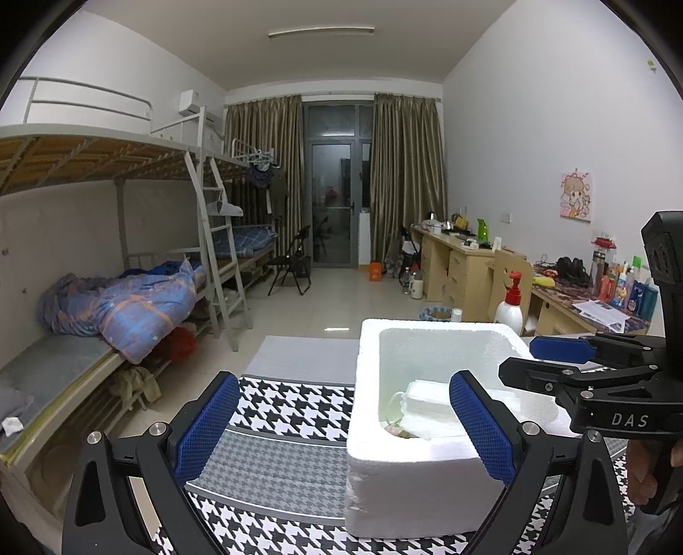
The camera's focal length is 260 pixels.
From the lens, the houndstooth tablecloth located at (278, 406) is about 0.365 metres away.
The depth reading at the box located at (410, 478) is 0.126 metres.
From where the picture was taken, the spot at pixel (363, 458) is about 0.122 metres away.
